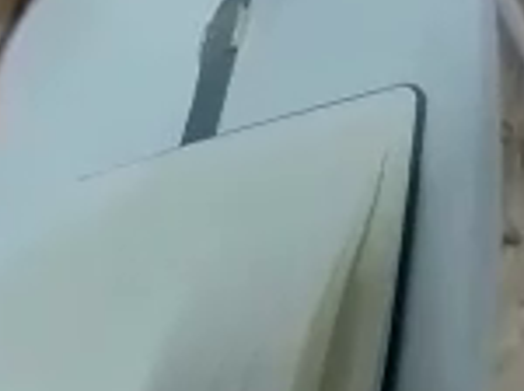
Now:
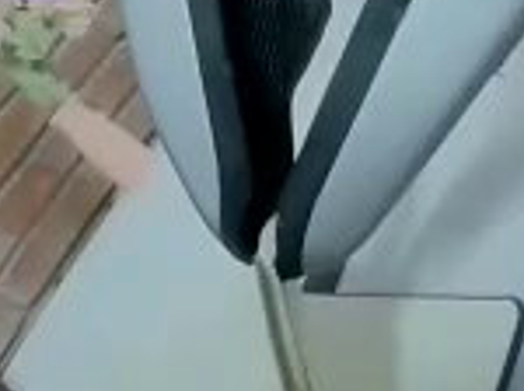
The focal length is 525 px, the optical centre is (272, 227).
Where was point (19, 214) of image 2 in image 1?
out of view
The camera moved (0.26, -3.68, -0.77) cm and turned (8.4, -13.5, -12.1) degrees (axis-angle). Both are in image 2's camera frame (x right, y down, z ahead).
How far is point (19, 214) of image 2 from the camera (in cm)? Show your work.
Same point in image 1: out of view, so can't triangulate
Estimated depth ≈ 61.4 cm
